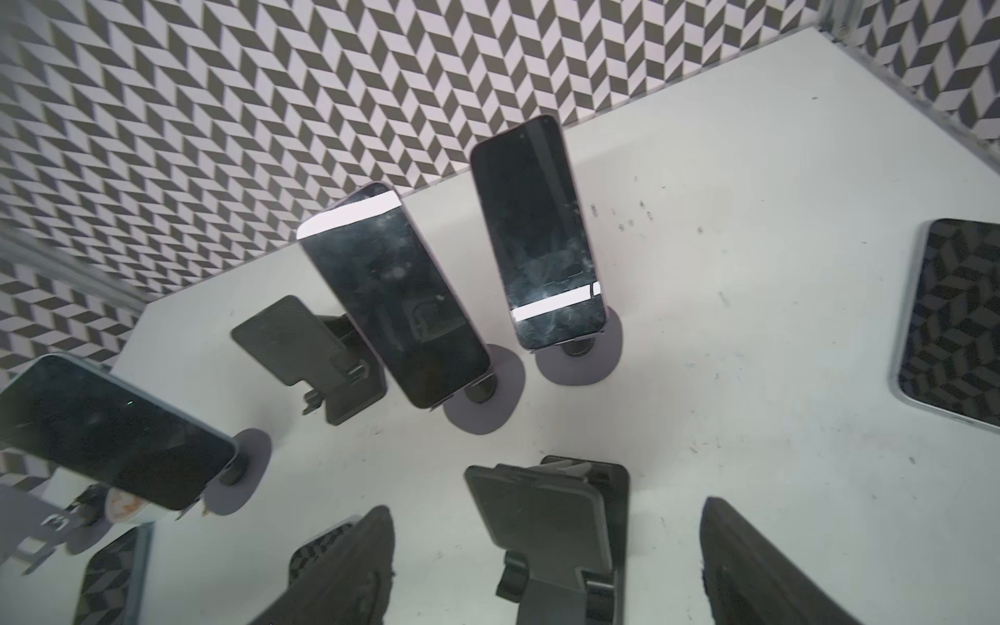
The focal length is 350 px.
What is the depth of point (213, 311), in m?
0.54
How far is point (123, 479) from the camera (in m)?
0.29
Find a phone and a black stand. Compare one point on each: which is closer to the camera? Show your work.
Phone: at (522, 174), depth ≈ 24.1 cm
Black stand: at (553, 509), depth ≈ 16.3 cm
Depths: 16.3 < 24.1
Answer: black stand
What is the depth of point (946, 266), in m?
0.25
